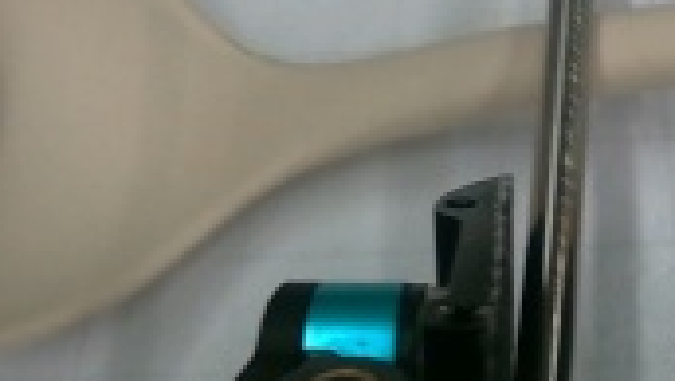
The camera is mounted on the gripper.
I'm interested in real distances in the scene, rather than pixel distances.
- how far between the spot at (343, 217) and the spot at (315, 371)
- 7 centimeters
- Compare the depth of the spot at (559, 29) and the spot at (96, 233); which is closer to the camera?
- the spot at (559, 29)
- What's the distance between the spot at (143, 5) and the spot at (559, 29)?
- 7 centimeters
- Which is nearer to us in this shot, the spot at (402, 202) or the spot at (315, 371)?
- the spot at (315, 371)
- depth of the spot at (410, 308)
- 8 centimeters
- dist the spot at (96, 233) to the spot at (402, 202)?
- 5 centimeters
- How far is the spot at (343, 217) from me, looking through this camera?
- 15 centimeters
